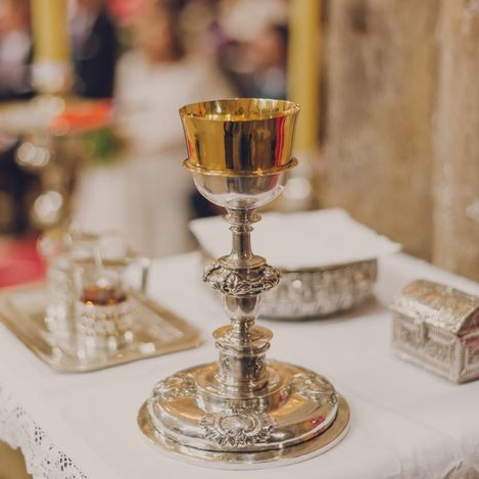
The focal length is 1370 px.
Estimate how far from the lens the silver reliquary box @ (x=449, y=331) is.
Close to 1.008 m.
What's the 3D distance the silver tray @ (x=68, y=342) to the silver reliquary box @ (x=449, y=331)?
Roughly 0.304 m.
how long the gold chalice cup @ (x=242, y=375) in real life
I make the gold chalice cup @ (x=242, y=375) about 0.253 m.
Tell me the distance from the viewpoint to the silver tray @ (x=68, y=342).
Close to 1.097 m.
